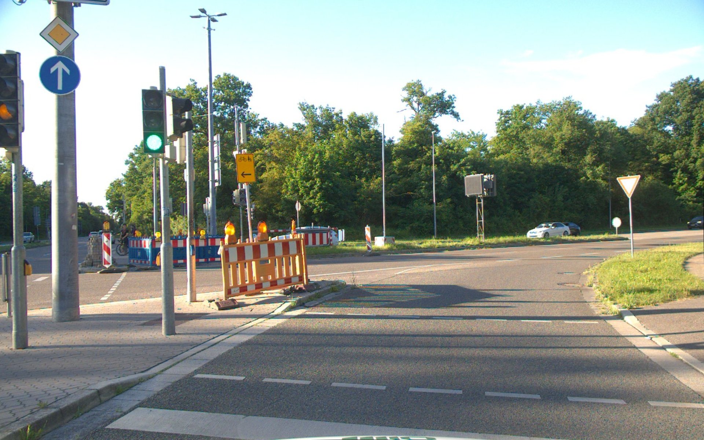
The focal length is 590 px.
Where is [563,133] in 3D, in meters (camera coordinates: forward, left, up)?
(73.38, -25.54, 9.81)

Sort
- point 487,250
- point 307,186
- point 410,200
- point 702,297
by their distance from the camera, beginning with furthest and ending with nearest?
point 410,200 > point 307,186 > point 487,250 > point 702,297

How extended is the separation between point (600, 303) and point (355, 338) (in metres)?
5.49

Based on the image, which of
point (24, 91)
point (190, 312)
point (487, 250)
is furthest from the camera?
point (487, 250)

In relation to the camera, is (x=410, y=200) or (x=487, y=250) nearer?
(x=487, y=250)

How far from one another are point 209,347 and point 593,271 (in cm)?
1319

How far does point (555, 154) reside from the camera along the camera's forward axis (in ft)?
247

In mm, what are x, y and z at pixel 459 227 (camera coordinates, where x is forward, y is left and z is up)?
(62277, -10735, -1123)

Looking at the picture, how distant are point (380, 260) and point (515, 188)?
51886 mm

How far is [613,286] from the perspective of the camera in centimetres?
1182

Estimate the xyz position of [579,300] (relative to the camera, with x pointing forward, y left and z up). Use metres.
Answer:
(11.44, -4.28, -1.55)

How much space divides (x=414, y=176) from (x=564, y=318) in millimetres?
55357

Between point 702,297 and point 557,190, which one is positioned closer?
point 702,297

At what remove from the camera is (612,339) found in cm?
771

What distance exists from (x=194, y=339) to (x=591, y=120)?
77.7m

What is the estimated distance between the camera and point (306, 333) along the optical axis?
316 inches

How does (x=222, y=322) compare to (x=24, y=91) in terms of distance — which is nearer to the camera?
(x=24, y=91)

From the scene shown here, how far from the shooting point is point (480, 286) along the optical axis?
13.7m

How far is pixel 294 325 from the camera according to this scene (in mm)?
8752

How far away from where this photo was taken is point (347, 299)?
11.4 metres

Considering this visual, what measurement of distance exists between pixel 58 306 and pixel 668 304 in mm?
11099

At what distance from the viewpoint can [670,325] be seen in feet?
28.0

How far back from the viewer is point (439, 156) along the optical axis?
6648 cm
